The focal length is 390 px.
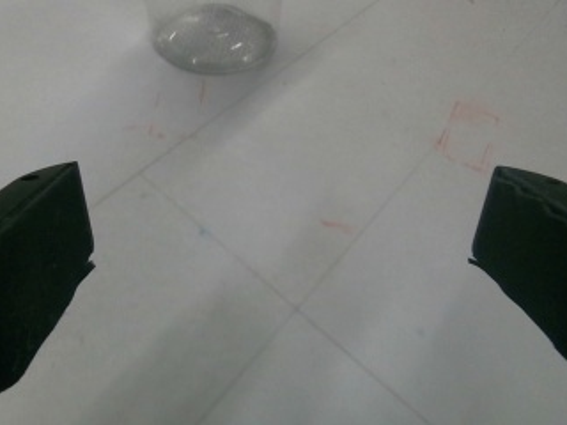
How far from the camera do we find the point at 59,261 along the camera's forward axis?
0.072 metres

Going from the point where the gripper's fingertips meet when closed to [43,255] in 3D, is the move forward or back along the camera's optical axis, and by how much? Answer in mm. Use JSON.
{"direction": "back", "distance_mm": 40}

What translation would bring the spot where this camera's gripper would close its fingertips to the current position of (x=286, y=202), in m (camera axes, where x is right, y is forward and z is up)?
(0.003, 0.064, 0.000)

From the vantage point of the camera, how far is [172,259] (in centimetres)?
15.1

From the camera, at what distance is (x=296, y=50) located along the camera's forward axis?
228 millimetres

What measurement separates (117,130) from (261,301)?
10.9cm

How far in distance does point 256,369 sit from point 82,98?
6.20 inches

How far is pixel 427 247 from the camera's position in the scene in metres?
0.168

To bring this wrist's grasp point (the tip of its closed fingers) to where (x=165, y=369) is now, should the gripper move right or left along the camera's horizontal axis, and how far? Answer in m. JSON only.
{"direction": "left", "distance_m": 0.038}

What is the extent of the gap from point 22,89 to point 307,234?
0.164 m

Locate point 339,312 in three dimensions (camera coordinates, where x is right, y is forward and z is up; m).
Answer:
(0.021, 0.148, -0.038)

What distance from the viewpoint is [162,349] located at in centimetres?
13.2

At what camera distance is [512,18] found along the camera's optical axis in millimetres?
270

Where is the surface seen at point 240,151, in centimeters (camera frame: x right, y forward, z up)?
(-2.1, 18.4, 2.9)

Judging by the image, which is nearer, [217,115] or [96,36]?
[217,115]

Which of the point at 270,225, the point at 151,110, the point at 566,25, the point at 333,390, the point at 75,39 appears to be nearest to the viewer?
the point at 333,390

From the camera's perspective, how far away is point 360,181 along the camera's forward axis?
7.19 inches

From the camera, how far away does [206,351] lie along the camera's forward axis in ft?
0.440

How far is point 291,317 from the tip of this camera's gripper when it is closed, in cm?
5.8

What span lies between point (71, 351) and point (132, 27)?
187mm

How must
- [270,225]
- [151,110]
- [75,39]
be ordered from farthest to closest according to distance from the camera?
[75,39] > [151,110] > [270,225]

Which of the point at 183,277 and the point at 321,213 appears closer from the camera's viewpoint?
the point at 183,277

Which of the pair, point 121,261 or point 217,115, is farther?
point 217,115

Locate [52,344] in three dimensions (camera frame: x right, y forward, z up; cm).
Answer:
(-8.1, 12.8, -4.6)

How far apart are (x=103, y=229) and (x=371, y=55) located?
7.08 inches

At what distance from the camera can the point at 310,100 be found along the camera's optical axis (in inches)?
8.16

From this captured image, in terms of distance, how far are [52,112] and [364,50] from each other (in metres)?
0.178
